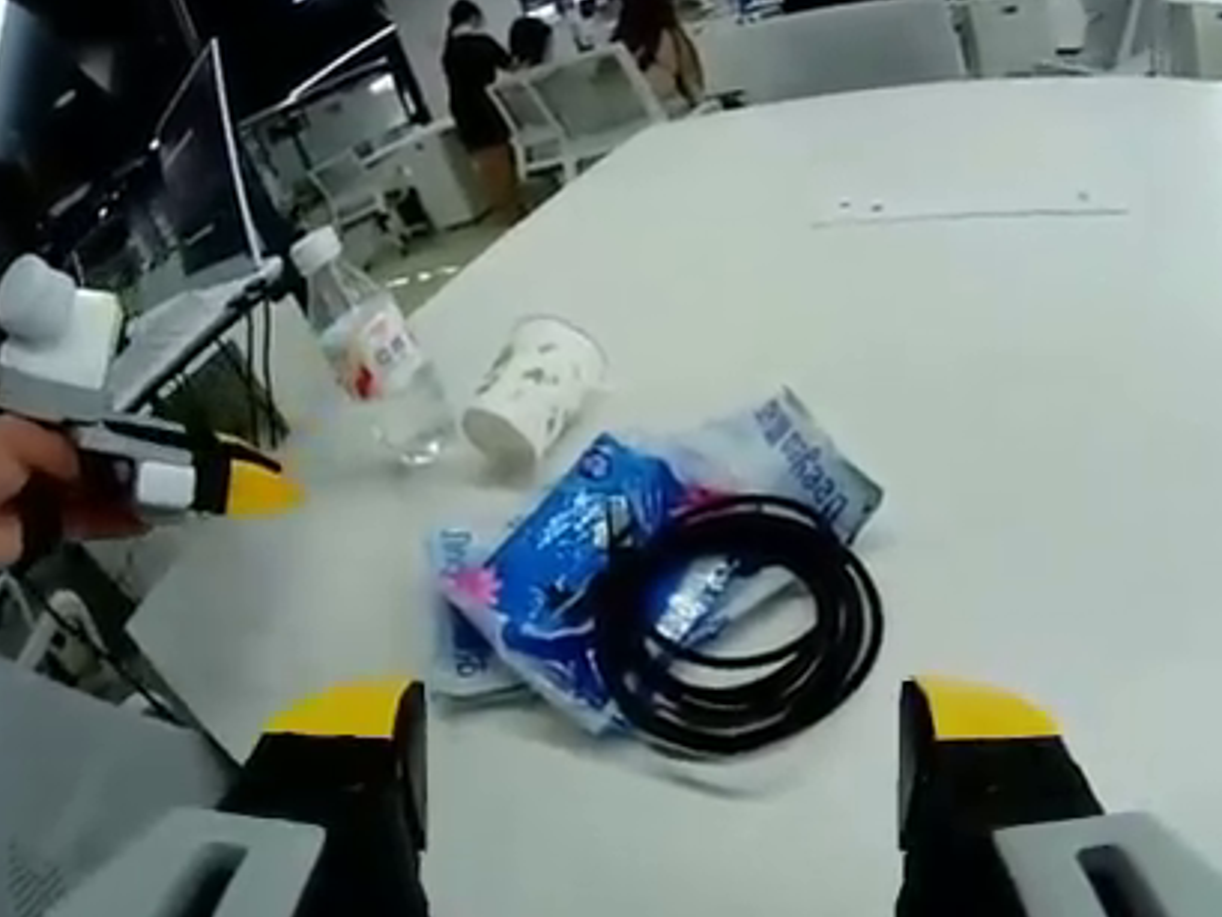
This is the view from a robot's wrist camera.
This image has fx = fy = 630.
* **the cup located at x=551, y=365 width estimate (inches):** 2
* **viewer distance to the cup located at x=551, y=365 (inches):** 15
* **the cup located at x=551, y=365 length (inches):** 4
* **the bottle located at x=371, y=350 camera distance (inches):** 15
